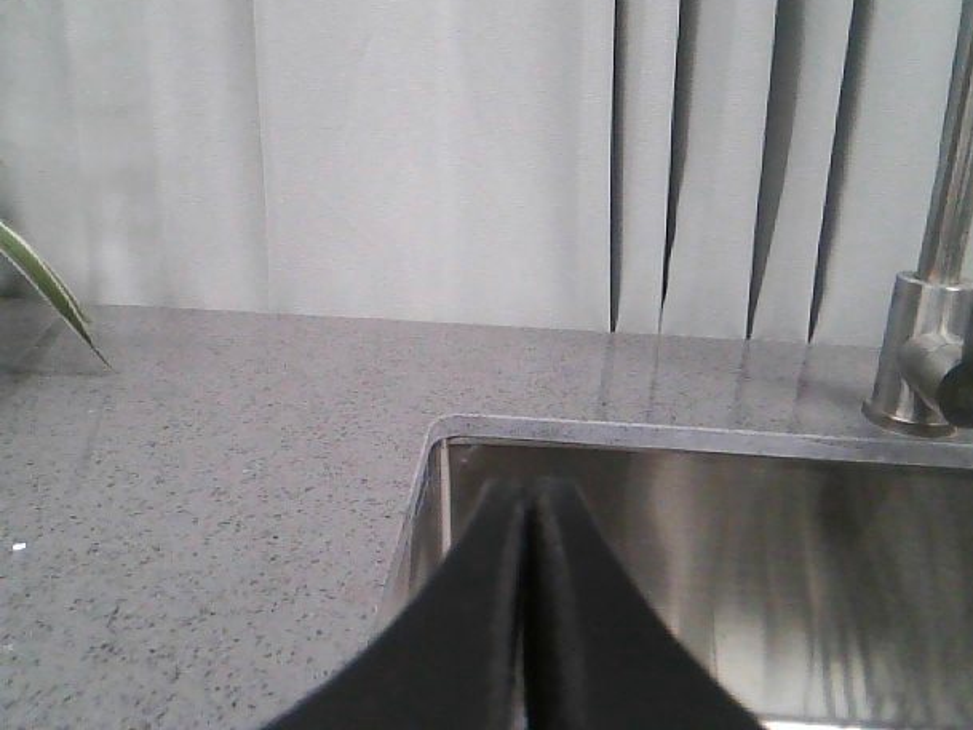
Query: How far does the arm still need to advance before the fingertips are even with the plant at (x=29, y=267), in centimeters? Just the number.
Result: 33.4
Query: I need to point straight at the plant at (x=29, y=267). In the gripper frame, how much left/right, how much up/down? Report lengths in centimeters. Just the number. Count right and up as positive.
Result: -25.7, -7.2
